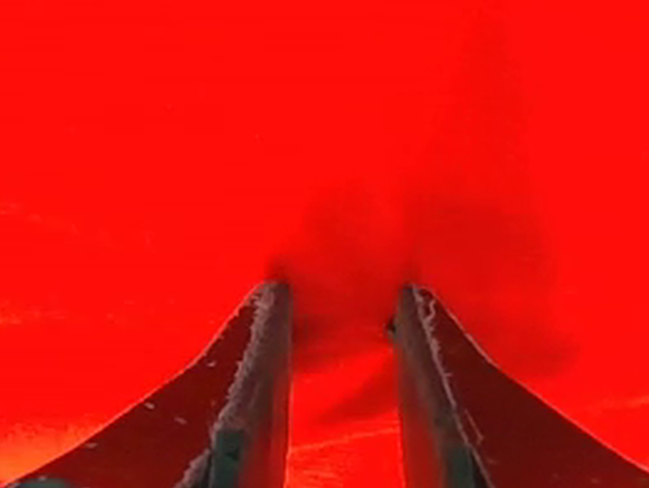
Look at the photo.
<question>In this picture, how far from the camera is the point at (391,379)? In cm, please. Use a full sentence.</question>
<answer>From the viewpoint of this photo, the point at (391,379) is 15.2 cm away.</answer>
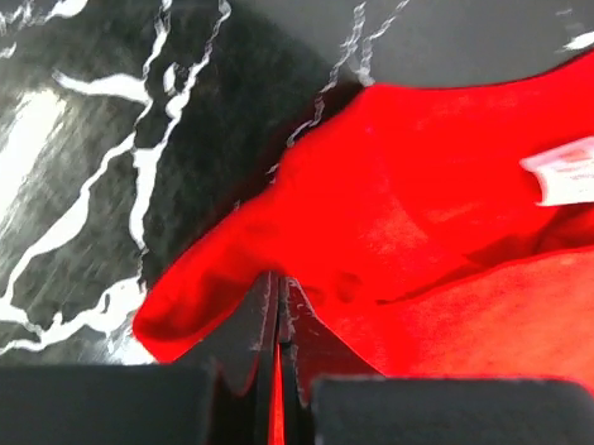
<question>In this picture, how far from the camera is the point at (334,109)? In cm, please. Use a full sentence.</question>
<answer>From the viewpoint of this photo, the point at (334,109) is 14.6 cm away.</answer>
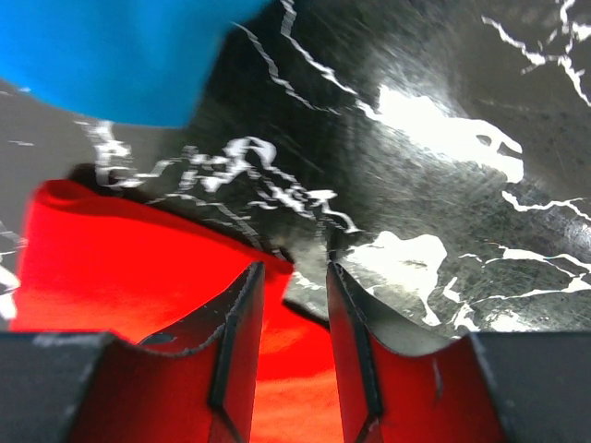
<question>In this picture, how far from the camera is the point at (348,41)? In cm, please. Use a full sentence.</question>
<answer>From the viewpoint of this photo, the point at (348,41) is 11.7 cm away.</answer>
